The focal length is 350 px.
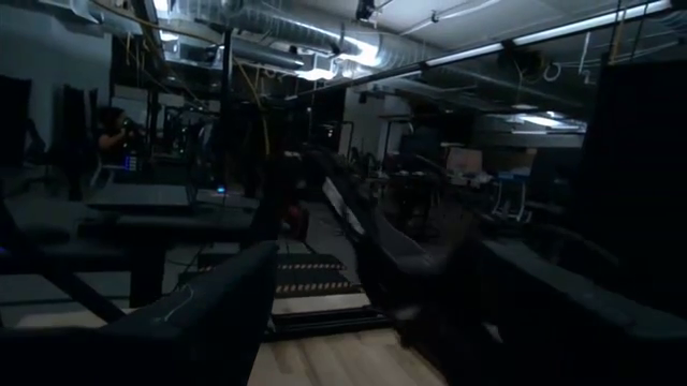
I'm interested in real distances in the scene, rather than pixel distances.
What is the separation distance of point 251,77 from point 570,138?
16.185 ft

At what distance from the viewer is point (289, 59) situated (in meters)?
5.268

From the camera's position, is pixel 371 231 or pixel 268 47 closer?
pixel 371 231

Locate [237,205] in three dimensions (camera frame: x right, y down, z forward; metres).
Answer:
(-0.380, 0.037, 1.220)

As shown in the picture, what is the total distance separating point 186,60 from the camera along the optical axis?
4931mm

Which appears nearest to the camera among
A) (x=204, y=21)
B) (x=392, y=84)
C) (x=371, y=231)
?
(x=371, y=231)

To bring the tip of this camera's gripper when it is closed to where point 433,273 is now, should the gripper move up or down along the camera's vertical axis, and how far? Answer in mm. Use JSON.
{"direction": "down", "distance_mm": 53}

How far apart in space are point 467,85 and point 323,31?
2.350 metres

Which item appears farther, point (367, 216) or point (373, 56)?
point (373, 56)

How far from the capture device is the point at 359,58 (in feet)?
16.503

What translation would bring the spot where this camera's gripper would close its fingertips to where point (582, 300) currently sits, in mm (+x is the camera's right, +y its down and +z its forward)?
(35, 2, -42)

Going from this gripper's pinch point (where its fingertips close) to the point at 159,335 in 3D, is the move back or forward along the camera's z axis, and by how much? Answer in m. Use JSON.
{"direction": "back", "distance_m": 0.056}

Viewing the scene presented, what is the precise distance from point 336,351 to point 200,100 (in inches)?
195.70

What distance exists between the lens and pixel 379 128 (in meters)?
5.634

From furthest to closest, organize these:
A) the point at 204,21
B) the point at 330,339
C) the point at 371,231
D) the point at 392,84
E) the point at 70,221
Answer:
the point at 392,84 > the point at 204,21 > the point at 70,221 > the point at 330,339 > the point at 371,231

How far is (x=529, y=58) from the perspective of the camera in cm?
475.9

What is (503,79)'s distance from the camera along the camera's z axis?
5.114m

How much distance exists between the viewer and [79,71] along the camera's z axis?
453.0 centimetres

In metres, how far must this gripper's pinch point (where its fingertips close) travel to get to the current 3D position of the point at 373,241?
0.259

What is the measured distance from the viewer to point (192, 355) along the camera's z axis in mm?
60

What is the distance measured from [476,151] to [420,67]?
5.724 feet

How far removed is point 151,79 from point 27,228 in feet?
15.379

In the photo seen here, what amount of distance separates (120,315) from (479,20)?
4.629 m

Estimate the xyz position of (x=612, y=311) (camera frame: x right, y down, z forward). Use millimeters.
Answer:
(49, 22, 64)

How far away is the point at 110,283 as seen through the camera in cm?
89.3

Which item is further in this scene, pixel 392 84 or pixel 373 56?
pixel 392 84

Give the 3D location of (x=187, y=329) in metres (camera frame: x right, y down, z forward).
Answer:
(-0.027, 0.023, 0.058)
